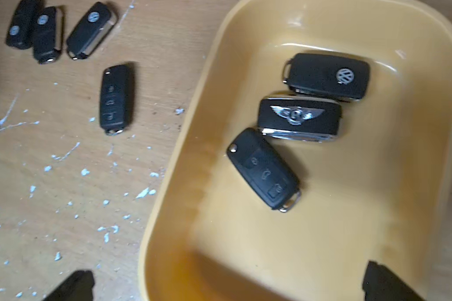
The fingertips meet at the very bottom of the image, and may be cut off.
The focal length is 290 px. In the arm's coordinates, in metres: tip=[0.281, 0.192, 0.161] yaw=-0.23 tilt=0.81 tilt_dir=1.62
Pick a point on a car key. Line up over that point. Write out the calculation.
Car key: pixel (256, 159)
Spot straight below the gripper: (277, 244)
Gap right in the picture ≈ -0.011 m
Gap up in the picture ≈ 0.062 m
Picture right, in the arm's axes = (cos(yaw), sin(yaw)) = (cos(-0.23), sin(-0.23)) = (0.974, -0.228)
Picture up, in the arm's axes = (-sin(yaw), cos(yaw)) = (0.228, 0.974)
Move = gap right × picture right + gap up × picture up = -0.011 × (0.974, -0.228) + 0.062 × (0.228, 0.974) = (0.003, 0.063) m
Goal = tip + move = (0.281, 0.192) + (0.003, 0.063) = (0.284, 0.255) m
Length of the move = √(0.003² + 0.063²) = 0.063 m
Lined up before moving (within 0.02 m)? 0.063 ≥ 0.02, so no
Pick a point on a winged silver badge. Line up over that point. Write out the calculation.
Winged silver badge: pixel (297, 114)
Spot straight below the gripper: (277, 244)
Gap right in the picture ≈ 0.023 m
Gap up in the picture ≈ 0.094 m
Picture right, in the arm's axes = (cos(yaw), sin(yaw)) = (cos(-0.23), sin(-0.23)) = (0.974, -0.228)
Picture up, in the arm's axes = (-sin(yaw), cos(yaw)) = (0.228, 0.974)
Move = gap right × picture right + gap up × picture up = 0.023 × (0.974, -0.228) + 0.094 × (0.228, 0.974) = (0.044, 0.086) m
Goal = tip + move = (0.281, 0.192) + (0.044, 0.086) = (0.325, 0.278) m
Length of the move = √(0.044² + 0.086²) = 0.097 m
Lined up before moving (within 0.02 m)? 0.097 ≥ 0.02, so no
